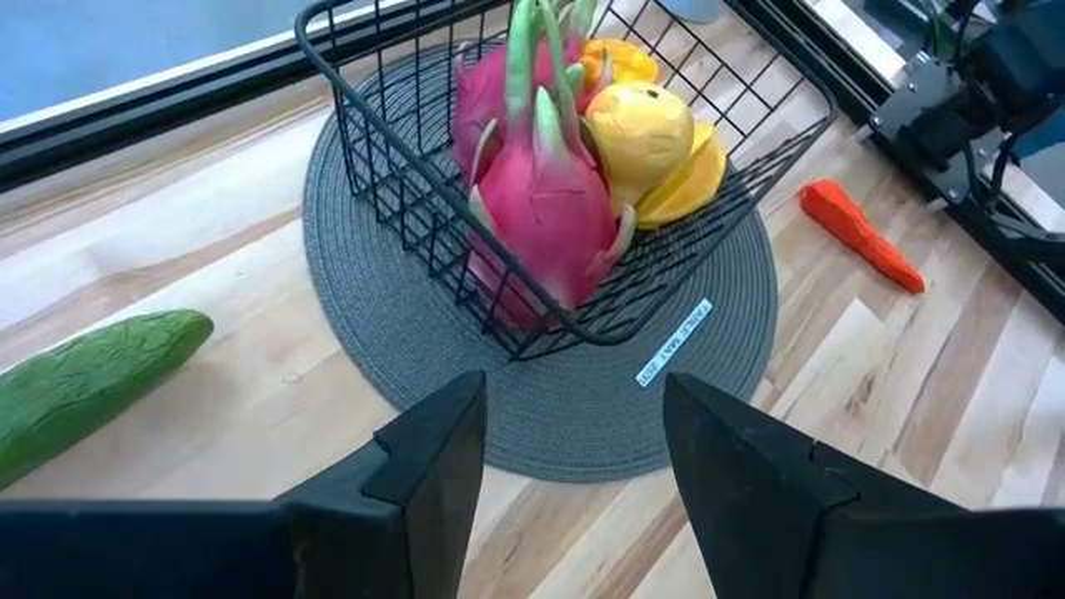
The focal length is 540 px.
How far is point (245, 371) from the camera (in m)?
0.296
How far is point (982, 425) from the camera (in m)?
0.455
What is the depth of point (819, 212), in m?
0.488
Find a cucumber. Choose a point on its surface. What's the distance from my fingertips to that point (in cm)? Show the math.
Where the fingertips would meet: pixel (585, 399), depth ≈ 11.0 cm
Cucumber: pixel (92, 383), depth ≈ 24.4 cm
Forward = object depth - fingertip depth = 24.4 - 11.0 = 13.4 cm
Right of the fingertips ≈ -21.3 cm
Down from the fingertips ≈ 1.7 cm
Total distance = √(forward² + right² + down²) = √(13.4² + (-21.3)² + 1.7²) = 25.2 cm
